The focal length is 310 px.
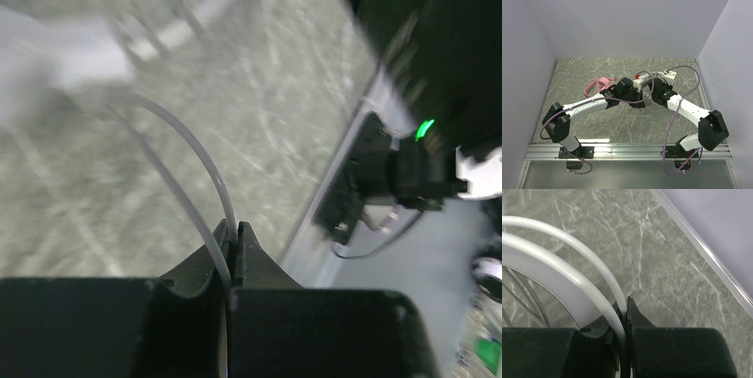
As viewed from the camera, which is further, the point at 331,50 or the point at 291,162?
the point at 331,50

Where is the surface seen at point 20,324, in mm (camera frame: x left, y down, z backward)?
(23, 13, -30)

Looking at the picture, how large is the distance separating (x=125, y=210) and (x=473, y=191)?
1.083 feet

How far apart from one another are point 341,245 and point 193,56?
303 millimetres

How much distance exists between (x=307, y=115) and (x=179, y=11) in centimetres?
19.0

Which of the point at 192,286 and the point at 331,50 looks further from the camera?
the point at 331,50

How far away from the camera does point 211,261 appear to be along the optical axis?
93mm

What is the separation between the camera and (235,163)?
0.338 metres

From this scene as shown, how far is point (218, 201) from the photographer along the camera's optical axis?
12.86 inches

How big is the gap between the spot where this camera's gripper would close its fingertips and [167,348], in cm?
10.7

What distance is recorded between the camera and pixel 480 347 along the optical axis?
0.669 metres

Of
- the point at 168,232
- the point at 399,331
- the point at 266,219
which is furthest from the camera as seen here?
the point at 266,219

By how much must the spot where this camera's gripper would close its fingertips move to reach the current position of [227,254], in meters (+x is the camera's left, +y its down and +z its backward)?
(0.002, 0.003, 0.048)

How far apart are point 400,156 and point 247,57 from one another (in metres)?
0.208

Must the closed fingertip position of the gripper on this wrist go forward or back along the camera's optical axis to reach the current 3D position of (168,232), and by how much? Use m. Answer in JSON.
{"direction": "forward", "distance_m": 0.147}

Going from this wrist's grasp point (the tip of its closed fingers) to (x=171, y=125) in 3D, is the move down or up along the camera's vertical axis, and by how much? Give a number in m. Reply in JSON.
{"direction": "up", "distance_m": 0.081}

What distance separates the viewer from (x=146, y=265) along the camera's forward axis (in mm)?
284

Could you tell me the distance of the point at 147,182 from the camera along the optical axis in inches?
11.26

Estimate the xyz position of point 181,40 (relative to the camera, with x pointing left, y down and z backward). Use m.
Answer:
(0.069, -0.150, -0.306)

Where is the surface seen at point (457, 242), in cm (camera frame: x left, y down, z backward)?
(-42.2, 10.4, -61.8)

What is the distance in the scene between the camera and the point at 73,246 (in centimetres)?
25.2

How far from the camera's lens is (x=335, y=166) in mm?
421

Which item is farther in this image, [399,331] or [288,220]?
[288,220]

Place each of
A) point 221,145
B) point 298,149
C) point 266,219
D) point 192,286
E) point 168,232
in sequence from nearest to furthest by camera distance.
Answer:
point 192,286
point 168,232
point 221,145
point 266,219
point 298,149

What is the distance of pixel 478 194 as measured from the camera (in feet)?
0.964

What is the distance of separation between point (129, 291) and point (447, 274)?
0.706 meters

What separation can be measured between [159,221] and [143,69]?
142mm
